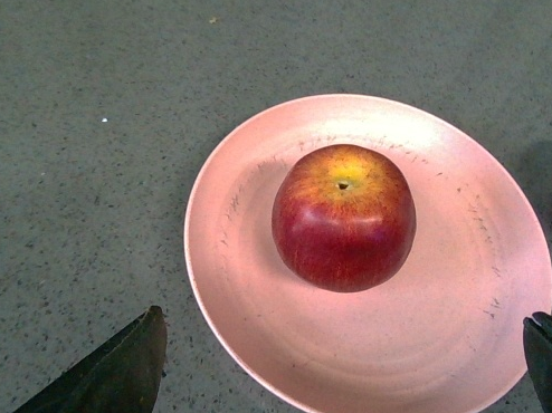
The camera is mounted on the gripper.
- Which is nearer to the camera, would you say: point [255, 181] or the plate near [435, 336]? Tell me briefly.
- The plate near [435, 336].
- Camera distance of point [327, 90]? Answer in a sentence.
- It's 14.4 inches away.
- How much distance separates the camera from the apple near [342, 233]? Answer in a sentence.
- The depth is 8.4 inches.
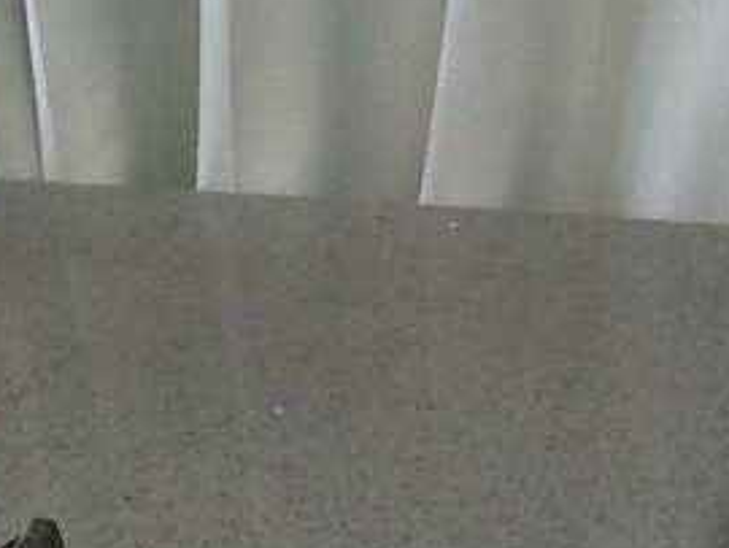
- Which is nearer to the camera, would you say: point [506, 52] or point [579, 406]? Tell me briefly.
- Point [579, 406].
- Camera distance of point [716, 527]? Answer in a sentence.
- It's 17.6 inches away.
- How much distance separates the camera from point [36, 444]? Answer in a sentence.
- The depth is 20.1 inches.
